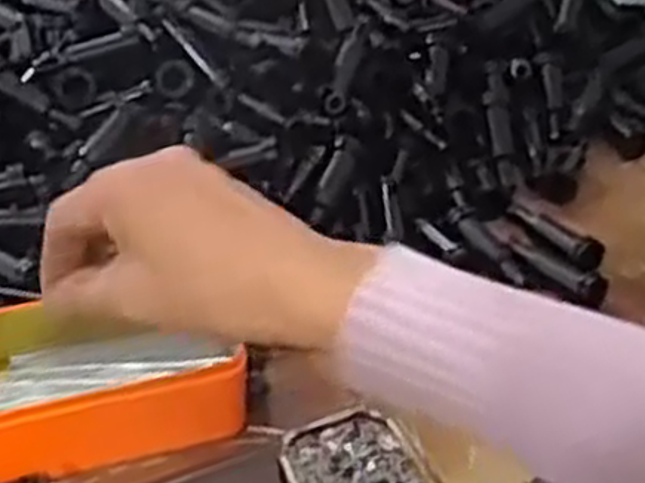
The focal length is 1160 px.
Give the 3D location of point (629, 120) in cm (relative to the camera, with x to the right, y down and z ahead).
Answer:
(20.1, -8.0, 76.1)

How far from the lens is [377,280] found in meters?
0.41

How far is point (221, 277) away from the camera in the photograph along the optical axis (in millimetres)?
427

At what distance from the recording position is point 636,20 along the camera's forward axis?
0.83 m

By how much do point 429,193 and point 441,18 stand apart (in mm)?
129

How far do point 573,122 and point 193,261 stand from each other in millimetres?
396

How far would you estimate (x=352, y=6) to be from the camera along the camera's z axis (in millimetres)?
757

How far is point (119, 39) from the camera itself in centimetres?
70.2

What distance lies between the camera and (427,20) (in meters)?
0.76

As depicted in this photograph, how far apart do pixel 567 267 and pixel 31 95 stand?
323 millimetres

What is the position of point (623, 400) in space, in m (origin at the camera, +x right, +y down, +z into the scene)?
(0.097, 0.051, 0.380)

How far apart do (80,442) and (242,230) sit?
18.3 cm

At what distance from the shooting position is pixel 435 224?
0.68 meters

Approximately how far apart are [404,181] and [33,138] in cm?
22.4

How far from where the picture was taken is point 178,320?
0.43 m

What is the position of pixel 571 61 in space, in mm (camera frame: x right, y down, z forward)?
(168, -122, 779)

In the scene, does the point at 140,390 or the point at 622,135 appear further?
the point at 622,135

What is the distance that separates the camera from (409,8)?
775 millimetres

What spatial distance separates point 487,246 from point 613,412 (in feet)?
0.95
